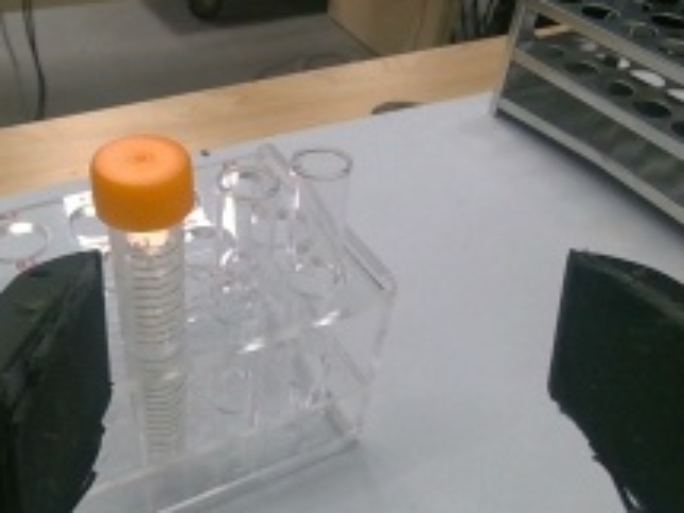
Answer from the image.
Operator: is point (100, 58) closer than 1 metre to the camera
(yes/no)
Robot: no
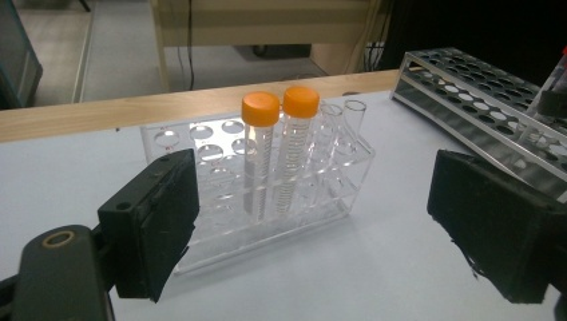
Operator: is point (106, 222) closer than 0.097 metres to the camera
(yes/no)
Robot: yes
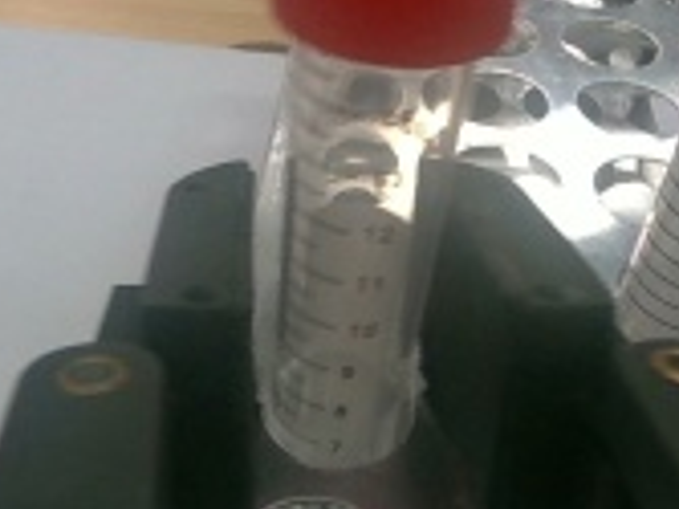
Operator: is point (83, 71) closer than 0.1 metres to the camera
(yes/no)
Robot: no
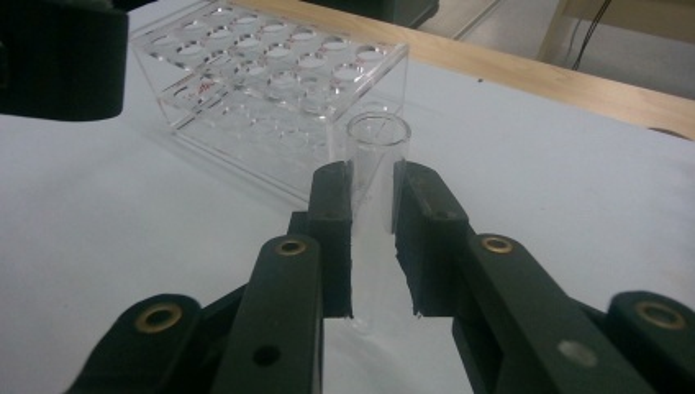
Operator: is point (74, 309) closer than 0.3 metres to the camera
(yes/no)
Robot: yes
